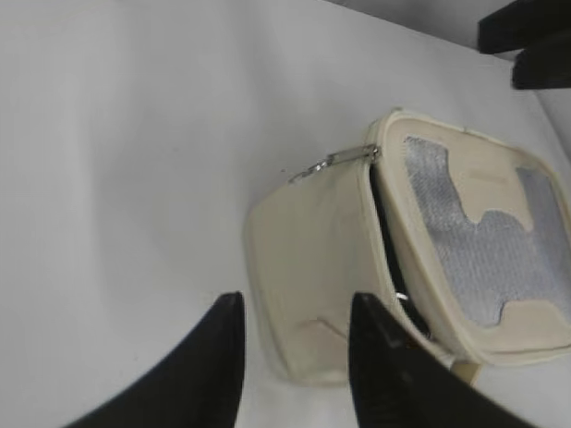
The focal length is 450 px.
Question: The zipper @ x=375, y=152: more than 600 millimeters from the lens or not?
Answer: No

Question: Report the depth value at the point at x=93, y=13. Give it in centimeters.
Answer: 35 centimeters

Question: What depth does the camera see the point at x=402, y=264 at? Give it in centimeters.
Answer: 23 centimeters

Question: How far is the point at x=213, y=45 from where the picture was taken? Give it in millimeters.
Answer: 414 millimeters

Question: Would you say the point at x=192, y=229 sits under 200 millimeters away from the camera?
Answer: No

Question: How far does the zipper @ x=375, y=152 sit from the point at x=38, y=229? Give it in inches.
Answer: 8 inches

